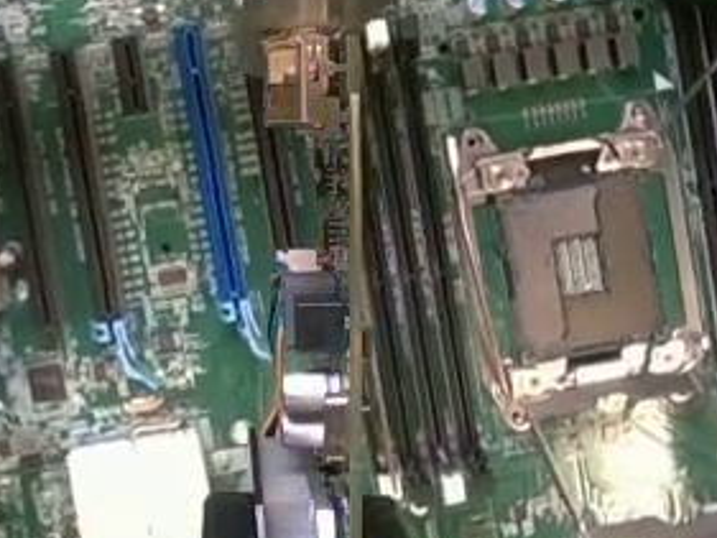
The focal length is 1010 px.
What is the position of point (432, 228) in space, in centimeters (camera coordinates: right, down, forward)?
(2.3, -1.4, 33.6)

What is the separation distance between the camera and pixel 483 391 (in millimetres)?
346

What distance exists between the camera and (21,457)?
0.327 meters

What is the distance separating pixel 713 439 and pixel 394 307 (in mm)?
118

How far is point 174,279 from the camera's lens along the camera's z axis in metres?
0.328

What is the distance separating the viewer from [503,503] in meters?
0.350

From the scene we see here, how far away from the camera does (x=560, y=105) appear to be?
1.124 feet

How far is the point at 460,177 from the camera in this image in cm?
33.6

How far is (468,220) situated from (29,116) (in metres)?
0.148

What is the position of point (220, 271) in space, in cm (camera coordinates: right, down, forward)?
(-4.5, 0.1, 32.2)

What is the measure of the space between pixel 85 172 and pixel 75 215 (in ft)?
0.052

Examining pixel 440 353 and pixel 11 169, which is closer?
pixel 11 169

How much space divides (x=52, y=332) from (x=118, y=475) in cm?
5.2

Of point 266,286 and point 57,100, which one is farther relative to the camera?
point 266,286

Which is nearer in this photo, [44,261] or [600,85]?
[44,261]

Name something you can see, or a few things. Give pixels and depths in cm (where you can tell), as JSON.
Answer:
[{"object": "processor socket", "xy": [570, 263], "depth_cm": 34.7}, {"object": "gpu", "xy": [322, 365]}]

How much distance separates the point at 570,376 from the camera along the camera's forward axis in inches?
13.65

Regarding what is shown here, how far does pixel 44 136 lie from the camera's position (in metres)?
0.319
